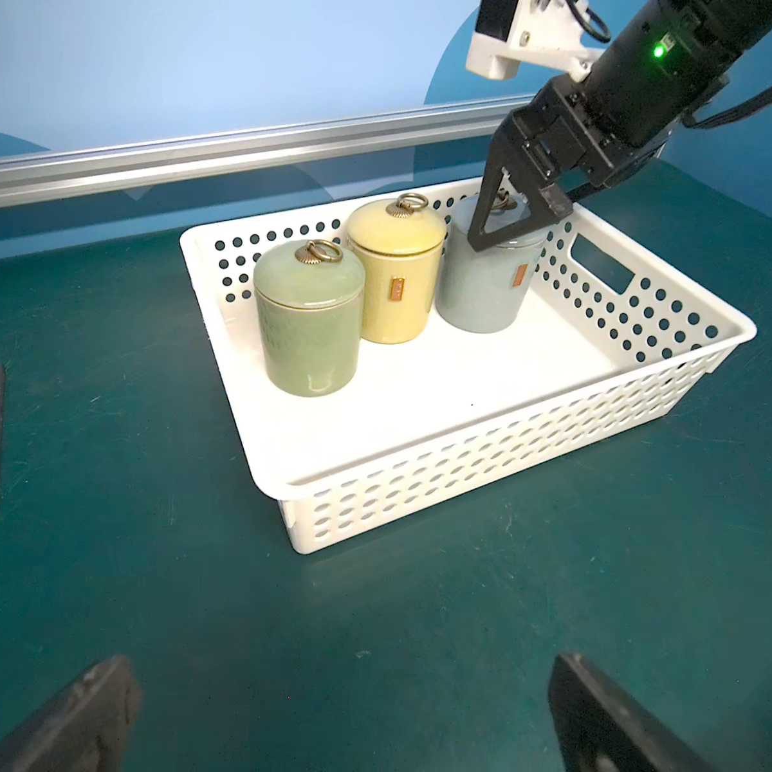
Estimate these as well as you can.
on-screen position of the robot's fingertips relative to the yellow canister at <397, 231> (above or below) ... below
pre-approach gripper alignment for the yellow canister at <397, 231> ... right by 4.0 centimetres and up by 5.9 centimetres
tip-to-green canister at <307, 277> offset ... left by 2.5 centimetres, up by 3.7 centimetres and forward by 23.5 centimetres
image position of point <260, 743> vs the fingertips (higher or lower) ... lower
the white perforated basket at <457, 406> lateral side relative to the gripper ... right
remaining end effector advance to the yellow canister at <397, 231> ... 28.5 centimetres
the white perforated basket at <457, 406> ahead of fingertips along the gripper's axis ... 24.1 centimetres
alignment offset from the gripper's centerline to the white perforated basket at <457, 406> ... right by 8.8 centimetres and down by 5.5 centimetres
